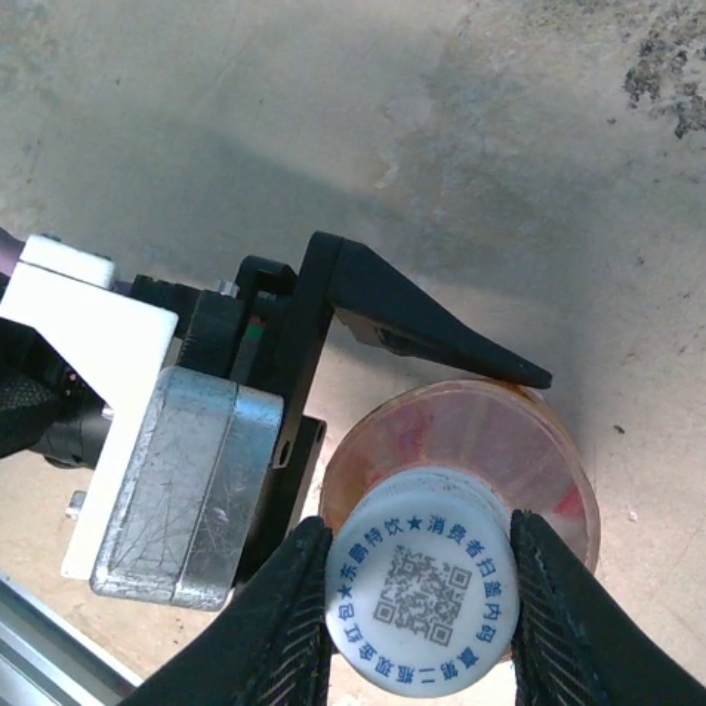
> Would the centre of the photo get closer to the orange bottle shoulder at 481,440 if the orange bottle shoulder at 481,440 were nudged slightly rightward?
No
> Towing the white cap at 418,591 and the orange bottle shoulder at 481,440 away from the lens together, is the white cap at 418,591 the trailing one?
Yes
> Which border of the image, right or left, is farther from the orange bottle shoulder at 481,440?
Left
